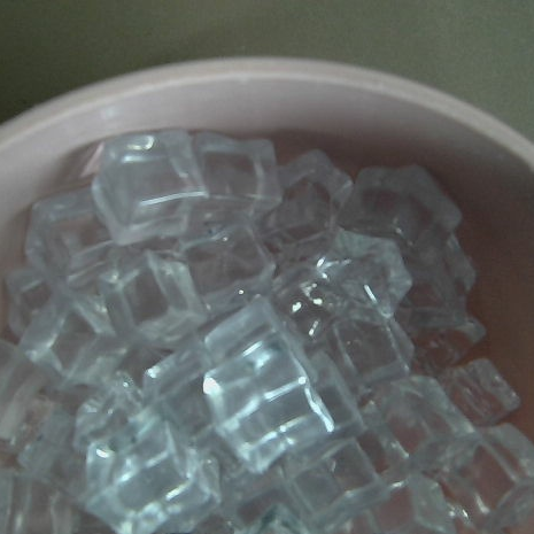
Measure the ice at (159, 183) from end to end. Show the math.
Actual size: about 2.8 cm
Edges: (93, 195), (201, 176)
Size in the image = sqrt((201 - 93)^2 + (195 - 176)^2) = 110 px
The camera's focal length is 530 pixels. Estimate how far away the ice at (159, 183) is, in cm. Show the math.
Depth = focal length * actual size / size in the image = 530 * 2.8 / 110 = 13.5 cm
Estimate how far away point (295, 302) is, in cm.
15.3
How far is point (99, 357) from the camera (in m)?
0.150
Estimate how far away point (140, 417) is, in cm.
13.9
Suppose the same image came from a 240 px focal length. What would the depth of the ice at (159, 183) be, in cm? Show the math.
Depth = focal length * actual size / size in the image = 240 * 2.8 / 110 = 6.1 cm
